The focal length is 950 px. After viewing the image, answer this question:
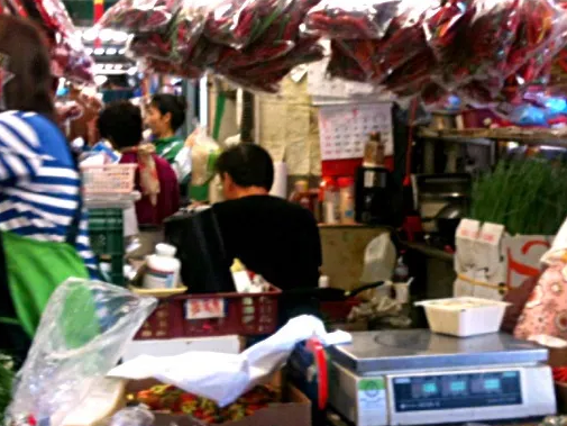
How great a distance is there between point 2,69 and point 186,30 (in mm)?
541

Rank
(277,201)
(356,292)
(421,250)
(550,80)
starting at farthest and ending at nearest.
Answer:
(421,250) → (356,292) → (277,201) → (550,80)

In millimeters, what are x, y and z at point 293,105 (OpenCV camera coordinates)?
(71, -769, 6788)

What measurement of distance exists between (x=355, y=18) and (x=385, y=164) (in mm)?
4651

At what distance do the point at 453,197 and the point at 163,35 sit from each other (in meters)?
3.92

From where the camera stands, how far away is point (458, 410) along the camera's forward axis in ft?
7.54

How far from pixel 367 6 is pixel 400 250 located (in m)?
4.34

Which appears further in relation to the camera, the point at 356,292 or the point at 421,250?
the point at 421,250

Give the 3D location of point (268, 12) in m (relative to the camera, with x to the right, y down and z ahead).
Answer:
(-0.04, -0.54, 2.56)

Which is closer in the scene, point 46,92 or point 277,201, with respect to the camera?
point 46,92

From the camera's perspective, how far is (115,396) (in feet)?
7.63

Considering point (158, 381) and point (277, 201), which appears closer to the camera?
point (158, 381)

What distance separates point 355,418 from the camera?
88.3 inches

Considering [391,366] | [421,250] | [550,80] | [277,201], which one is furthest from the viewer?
[421,250]

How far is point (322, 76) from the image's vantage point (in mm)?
3330

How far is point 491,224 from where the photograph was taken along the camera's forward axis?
16.6ft

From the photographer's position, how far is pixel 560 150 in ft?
19.6

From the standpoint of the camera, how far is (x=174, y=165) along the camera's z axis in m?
7.20

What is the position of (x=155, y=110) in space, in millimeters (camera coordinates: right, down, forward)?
(-944, -753, 6989)

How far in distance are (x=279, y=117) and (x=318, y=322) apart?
14.6 feet

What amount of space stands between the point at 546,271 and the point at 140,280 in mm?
1524

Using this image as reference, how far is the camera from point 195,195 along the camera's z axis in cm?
855

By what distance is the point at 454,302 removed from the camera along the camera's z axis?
9.10ft
